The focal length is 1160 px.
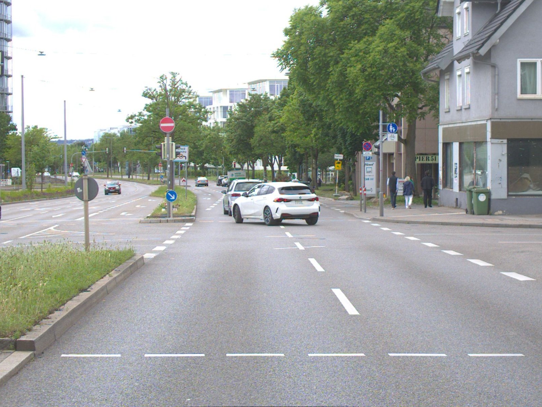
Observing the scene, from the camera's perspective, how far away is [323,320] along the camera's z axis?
12.6 meters

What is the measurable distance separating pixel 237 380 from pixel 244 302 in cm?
536

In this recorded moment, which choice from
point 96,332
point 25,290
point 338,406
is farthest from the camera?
point 25,290

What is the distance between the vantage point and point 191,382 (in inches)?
345

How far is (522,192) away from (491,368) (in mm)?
35306

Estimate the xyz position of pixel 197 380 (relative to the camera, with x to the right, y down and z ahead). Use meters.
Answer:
(-0.57, 1.36, 8.99)

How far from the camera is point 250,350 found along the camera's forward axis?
34.2ft

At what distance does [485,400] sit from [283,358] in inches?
90.0

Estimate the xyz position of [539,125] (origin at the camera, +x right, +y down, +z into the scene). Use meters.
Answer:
(10.06, -2.91, 43.60)

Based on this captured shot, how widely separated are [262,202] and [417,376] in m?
31.2

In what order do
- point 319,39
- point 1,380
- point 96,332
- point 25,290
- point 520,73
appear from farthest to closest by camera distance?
point 319,39 > point 520,73 > point 25,290 > point 96,332 > point 1,380

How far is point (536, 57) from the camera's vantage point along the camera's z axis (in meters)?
43.5

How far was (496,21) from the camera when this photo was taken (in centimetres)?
4696

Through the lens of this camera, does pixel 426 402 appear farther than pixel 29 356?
No

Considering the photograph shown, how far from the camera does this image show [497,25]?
1847 inches

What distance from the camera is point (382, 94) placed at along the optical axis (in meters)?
59.2

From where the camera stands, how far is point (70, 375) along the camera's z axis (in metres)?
9.09

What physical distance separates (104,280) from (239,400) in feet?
23.3

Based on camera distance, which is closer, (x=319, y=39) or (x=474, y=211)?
(x=474, y=211)

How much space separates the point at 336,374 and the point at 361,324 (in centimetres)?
316

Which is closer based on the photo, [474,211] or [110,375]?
[110,375]

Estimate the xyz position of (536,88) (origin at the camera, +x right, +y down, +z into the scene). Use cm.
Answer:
(1004, -434, 4398)

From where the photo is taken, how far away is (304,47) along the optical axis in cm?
6316
